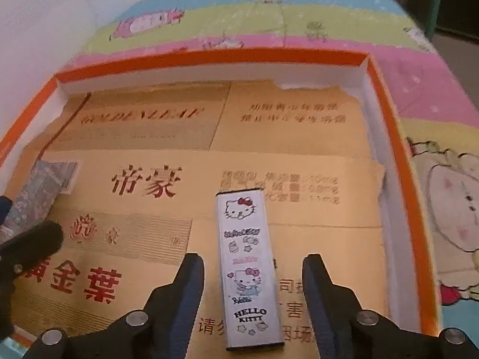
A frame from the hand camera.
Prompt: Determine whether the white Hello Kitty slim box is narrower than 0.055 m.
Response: yes

